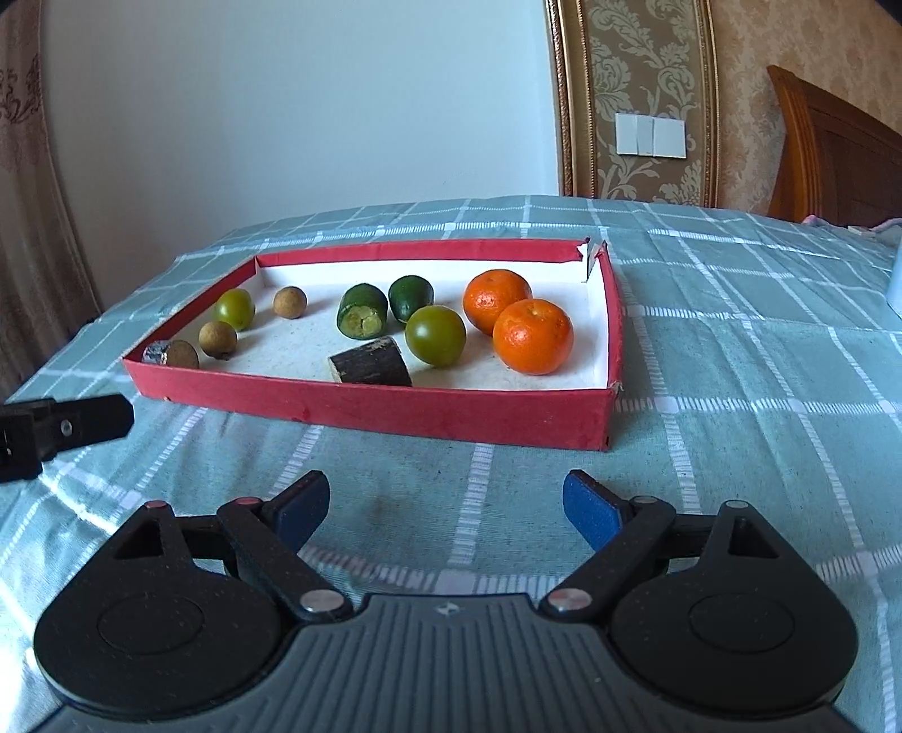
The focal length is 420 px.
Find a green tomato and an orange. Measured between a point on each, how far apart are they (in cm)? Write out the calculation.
Green tomato: pixel (437, 332), depth ≈ 23.4 cm
Orange: pixel (534, 332), depth ≈ 21.6 cm
Offset in the image plane ≈ 5.1 cm
Depth offset = 23.4 − 21.6 = 1.8 cm
Distance = √(offset in the image plane² + depth offset²) = √(5.1² + 1.8²) = 5.4 cm
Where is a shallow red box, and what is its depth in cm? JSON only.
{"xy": [465, 398], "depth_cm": 17.5}
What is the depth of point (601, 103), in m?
0.679
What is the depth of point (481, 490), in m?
0.173
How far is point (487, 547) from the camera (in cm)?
14.9
